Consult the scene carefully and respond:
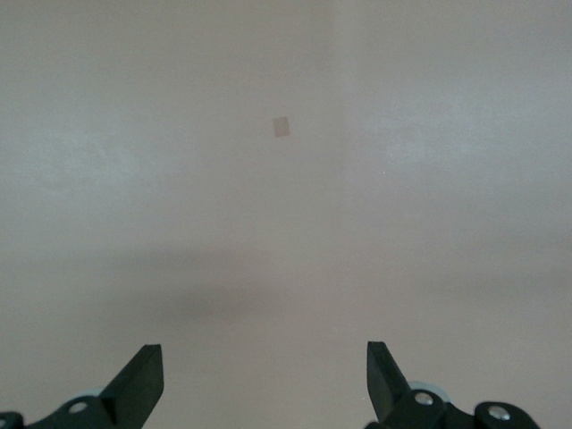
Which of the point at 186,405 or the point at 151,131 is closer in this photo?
the point at 151,131

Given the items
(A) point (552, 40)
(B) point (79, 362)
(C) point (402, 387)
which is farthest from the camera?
(B) point (79, 362)

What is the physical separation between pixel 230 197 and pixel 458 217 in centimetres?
36.4

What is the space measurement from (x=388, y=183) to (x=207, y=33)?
36.4 cm

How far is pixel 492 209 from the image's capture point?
0.54m

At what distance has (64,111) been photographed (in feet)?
1.81

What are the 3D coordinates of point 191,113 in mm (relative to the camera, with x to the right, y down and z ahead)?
(-153, -166, 545)

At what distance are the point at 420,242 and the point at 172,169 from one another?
0.41 meters

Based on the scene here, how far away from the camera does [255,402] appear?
587 mm

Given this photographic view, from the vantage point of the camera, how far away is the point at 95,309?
581mm

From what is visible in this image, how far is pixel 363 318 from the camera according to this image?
0.56 m

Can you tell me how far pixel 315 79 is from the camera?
532 mm

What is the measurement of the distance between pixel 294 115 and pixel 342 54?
0.387 ft

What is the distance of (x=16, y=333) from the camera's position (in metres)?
0.59

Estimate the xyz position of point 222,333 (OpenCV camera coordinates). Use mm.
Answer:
(-110, 193, 577)

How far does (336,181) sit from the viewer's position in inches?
21.51

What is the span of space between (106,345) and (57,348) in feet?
0.28

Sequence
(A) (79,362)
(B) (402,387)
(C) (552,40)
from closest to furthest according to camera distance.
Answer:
1. (B) (402,387)
2. (C) (552,40)
3. (A) (79,362)

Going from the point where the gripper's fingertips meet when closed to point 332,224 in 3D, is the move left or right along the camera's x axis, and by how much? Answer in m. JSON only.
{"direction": "right", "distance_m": 0.079}

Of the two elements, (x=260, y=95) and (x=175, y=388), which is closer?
(x=260, y=95)

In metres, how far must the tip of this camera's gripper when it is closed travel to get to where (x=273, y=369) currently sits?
0.46

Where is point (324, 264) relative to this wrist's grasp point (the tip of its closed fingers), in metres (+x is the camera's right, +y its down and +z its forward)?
(0.068, 0.013, 0.395)

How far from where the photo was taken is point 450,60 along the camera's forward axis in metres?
0.52

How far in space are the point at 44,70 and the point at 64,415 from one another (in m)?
0.62

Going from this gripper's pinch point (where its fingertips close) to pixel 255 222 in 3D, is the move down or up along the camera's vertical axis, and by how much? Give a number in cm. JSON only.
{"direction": "up", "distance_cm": 5.5}

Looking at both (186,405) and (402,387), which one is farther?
(186,405)

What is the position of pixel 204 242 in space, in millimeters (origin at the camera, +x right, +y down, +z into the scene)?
(-138, 39, 564)
